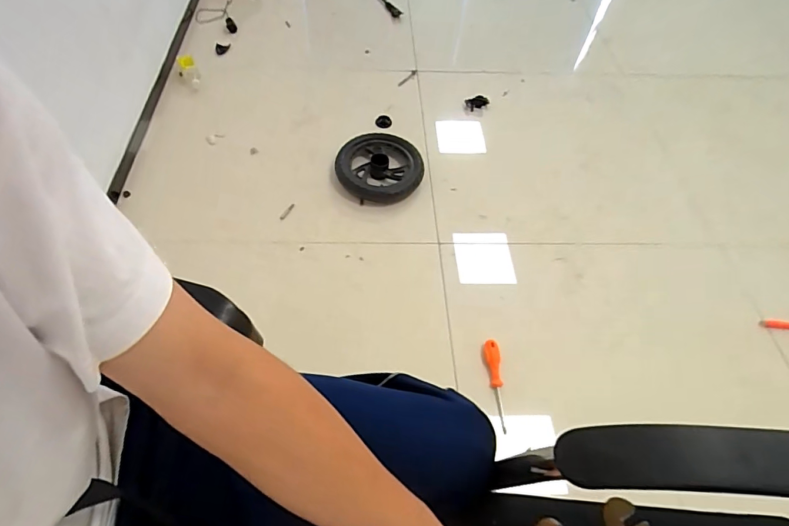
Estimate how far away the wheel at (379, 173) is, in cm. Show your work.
Opposite edges: (334, 168), (424, 168)
Actual span across the view: about 28.1 cm
Span in the image = 424 - 334 = 90 px
Focal length: about 440 px
Distance = focal length * actual span / span in the image = 440 * 28.1 / 90 = 137.4 cm
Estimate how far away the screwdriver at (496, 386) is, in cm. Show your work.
Opposite edges: (491, 338), (504, 434)
Actual span across the view: about 22.1 cm
Span in the image = sqrt((504 - 491)^2 + (434 - 338)^2) = 97 px
Distance = focal length * actual span / span in the image = 440 * 22.1 / 97 = 100.2 cm
